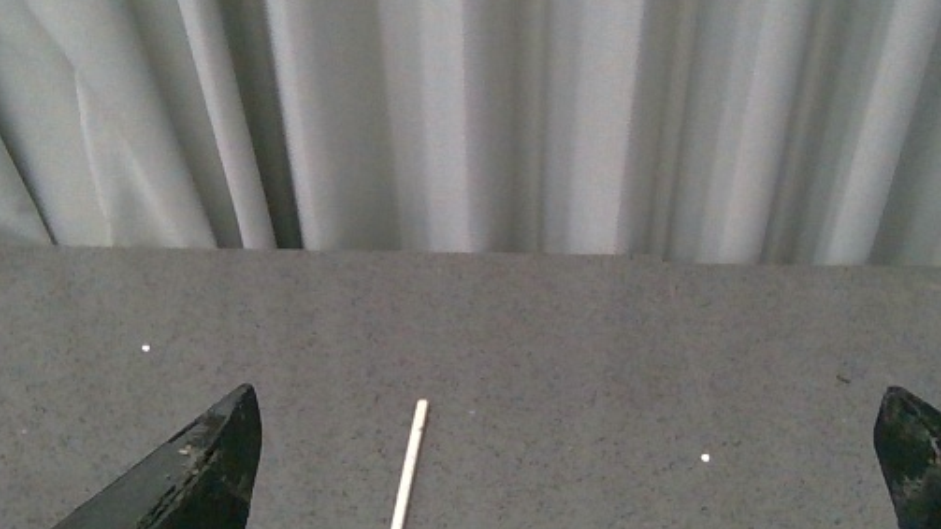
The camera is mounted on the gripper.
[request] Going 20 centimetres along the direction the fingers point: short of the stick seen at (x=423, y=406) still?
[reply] yes
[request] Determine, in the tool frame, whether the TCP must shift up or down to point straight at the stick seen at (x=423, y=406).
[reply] Shift down.
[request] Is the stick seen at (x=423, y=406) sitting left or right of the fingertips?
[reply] Going by the photo, left.
